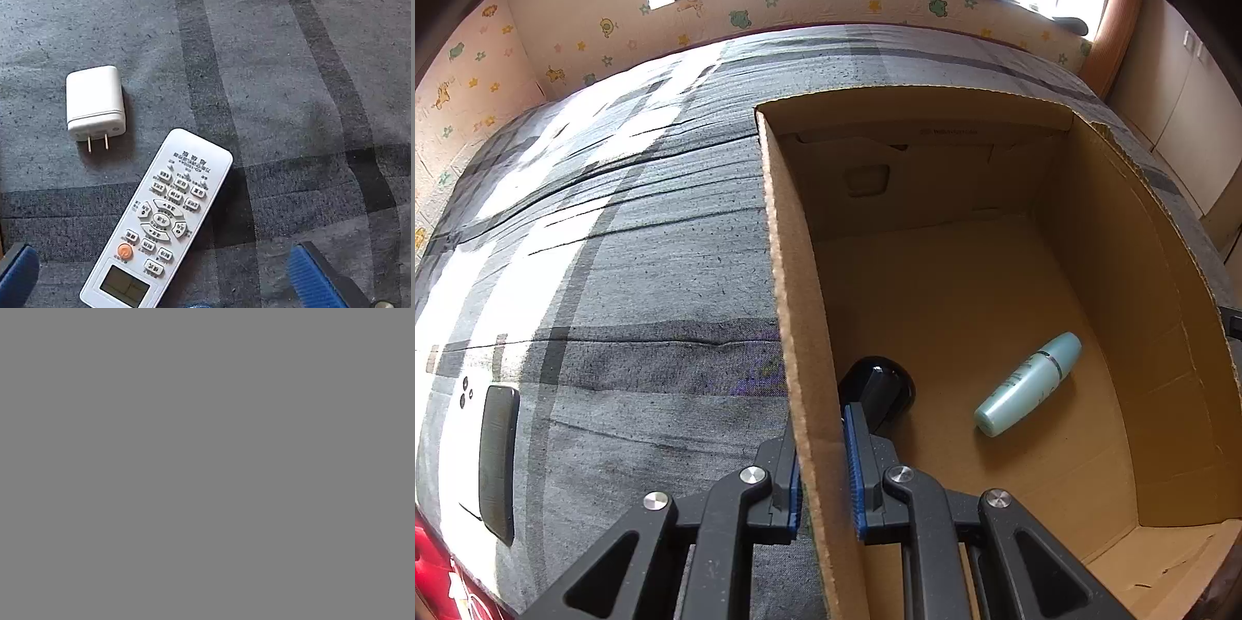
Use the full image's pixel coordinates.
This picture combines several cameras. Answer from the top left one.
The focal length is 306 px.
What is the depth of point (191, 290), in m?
0.184
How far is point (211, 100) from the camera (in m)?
0.230
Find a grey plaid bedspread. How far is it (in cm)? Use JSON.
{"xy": [270, 35], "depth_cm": 25.0}
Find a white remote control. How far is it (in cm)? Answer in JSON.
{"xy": [161, 224], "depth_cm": 18.6}
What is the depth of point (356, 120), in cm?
21.3
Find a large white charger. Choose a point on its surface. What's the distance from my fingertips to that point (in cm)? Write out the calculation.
Where the fingertips would meet: pixel (168, 241), depth ≈ 12.9 cm
Large white charger: pixel (94, 100), depth ≈ 21.6 cm
Ahead = object depth - fingertip depth = 21.6 - 12.9 = 8.7 cm
Right of the fingertips ≈ -5.3 cm
Down from the fingertips ≈ -7.8 cm
Straight-line distance = √(ahead² + right² + down²) = √(8.7² + (-5.3)² + (-7.8)²) = 12.8 cm
